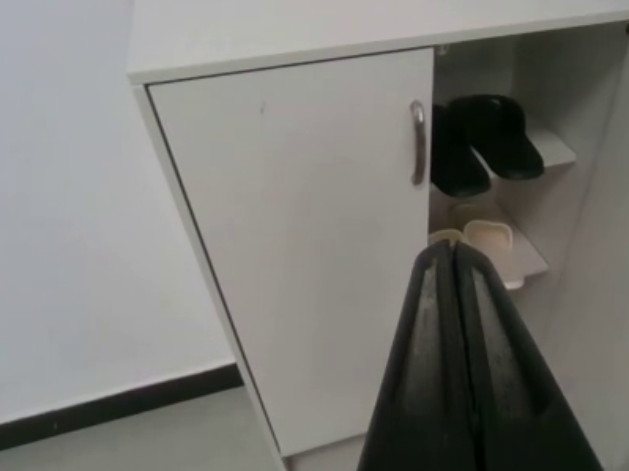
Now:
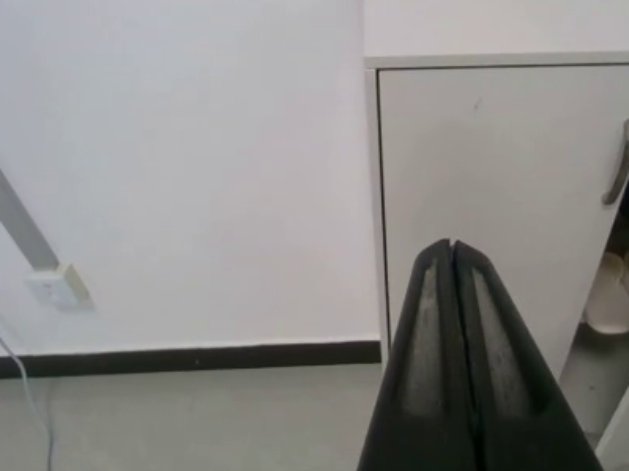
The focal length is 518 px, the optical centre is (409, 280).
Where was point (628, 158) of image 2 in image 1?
[423, 138]
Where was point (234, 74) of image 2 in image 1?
[17, 108]
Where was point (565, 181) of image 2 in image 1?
[371, 169]
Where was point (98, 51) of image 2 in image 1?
out of view
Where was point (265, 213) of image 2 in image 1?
[94, 251]
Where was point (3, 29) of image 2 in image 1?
out of view
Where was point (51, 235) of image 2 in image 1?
out of view
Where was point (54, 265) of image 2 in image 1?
out of view
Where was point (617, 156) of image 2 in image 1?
[411, 138]
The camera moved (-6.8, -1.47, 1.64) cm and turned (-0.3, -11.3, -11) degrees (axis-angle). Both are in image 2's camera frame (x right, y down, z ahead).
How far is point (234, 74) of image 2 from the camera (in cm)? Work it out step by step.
Match in image 1: (17, 108)
Lens distortion: small
With the camera's turn undone = (17, 108) rotated by (0.3, 11.3, 11) degrees = (191, 69)
Parallax in x = 191 - 234 = -43 px
Pixels from centre = 191 - 409 = -218 px
Depth = (focal length × move right - pixels from centre × move ahead) / parallax = (518 × (-6.8) - (-218) × 1.64) / (-43) = (-3522.4 - (-357.52)) / (-43) = -3164.88 / (-43) = 73.6 cm
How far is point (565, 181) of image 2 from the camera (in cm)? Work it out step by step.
Match in image 1: (371, 169)
Lens distortion: small
With the camera's turn undone = (371, 169) rotated by (0.3, 11.3, 11) degrees = (495, 170)
Parallax in x = 495 - 565 = -70 px
Pixels from centre = 495 - 409 = 86 px
Depth = (focal length × move right - pixels from centre × move ahead) / parallax = (518 × (-6.8) - 86 × 1.64) / (-70) = (-3522.4 - 141.04) / (-70) = -3663.44 / (-70) = 52.3 cm
